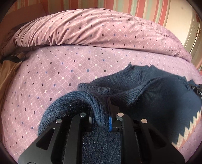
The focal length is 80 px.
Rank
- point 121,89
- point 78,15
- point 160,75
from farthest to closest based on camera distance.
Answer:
point 78,15 > point 160,75 > point 121,89

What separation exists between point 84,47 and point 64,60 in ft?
0.38

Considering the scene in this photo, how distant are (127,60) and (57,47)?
0.35 meters

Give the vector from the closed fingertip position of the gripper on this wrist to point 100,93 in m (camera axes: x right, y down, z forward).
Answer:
(-0.001, -0.011, 0.019)

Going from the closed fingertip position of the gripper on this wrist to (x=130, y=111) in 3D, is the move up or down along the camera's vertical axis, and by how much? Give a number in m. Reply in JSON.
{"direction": "down", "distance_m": 0.021}

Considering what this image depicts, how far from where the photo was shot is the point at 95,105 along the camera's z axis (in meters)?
0.09

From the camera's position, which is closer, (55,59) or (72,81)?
(72,81)

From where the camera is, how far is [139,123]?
0.06 meters

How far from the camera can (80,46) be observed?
344 mm

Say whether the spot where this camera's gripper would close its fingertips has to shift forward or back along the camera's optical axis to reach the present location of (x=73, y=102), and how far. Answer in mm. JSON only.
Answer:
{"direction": "back", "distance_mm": 33}

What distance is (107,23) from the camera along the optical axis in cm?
28.3

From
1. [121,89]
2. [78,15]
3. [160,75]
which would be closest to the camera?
[121,89]

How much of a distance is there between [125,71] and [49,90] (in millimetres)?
240

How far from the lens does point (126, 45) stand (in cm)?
33.0

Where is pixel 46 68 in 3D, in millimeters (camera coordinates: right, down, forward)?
(-206, -48, 245)

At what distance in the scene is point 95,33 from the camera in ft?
0.94

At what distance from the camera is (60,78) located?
224 millimetres

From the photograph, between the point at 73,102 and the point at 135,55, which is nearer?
the point at 73,102

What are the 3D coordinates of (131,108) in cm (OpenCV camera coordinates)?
(5.6, 5.0, 12.6)

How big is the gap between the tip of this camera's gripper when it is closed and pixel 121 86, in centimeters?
9.3

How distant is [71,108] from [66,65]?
200 millimetres

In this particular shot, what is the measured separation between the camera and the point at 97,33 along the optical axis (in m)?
0.29

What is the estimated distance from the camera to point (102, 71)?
246mm

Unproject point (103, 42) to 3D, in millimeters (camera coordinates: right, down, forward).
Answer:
(13, -173, 323)

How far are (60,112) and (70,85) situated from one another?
0.13 metres

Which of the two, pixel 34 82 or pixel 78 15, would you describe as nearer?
pixel 34 82

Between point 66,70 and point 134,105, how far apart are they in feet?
0.74
